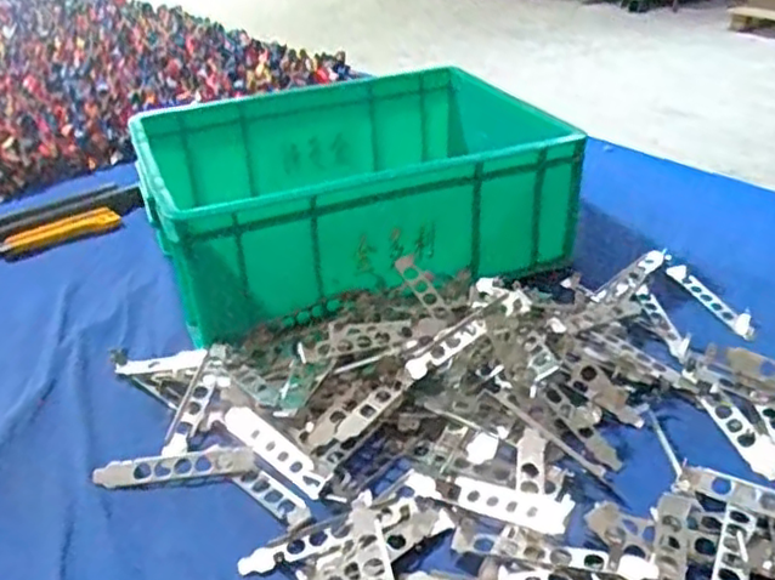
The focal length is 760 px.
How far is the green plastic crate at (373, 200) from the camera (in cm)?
81.6
